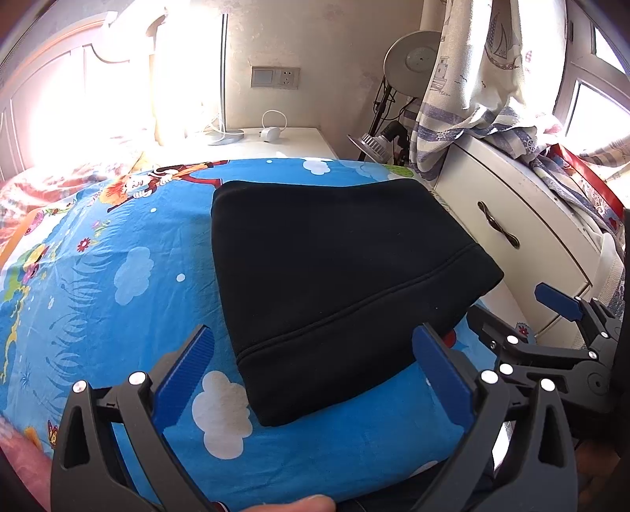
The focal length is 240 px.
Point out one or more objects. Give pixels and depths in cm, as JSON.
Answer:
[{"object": "curtain", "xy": [472, 79], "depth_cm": 33.1}, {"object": "nightstand", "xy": [278, 145], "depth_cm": 68.6}, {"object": "black pants", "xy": [334, 276], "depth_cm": 23.5}, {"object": "blue cartoon bed sheet", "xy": [118, 276], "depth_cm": 26.3}]

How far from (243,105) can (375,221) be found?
767 mm

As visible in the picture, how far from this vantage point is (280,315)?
0.207m

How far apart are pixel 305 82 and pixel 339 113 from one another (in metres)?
0.188

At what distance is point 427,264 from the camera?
248 mm

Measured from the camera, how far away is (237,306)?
217 millimetres

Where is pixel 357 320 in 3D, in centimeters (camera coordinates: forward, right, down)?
(20.0, 3.7, 5.0)

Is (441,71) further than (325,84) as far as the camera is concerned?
No

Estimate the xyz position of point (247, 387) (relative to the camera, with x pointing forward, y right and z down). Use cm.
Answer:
(17.0, -5.3, 10.1)

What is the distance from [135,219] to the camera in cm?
34.6

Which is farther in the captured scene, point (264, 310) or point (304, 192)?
point (304, 192)

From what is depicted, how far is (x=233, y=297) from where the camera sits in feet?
0.731

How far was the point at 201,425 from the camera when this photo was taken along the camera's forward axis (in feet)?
0.553

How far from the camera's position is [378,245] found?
0.266 metres

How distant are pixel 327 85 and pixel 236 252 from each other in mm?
825

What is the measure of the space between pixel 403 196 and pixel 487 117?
1.070ft

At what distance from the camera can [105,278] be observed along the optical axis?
0.257 m

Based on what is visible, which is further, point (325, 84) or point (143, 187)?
point (325, 84)
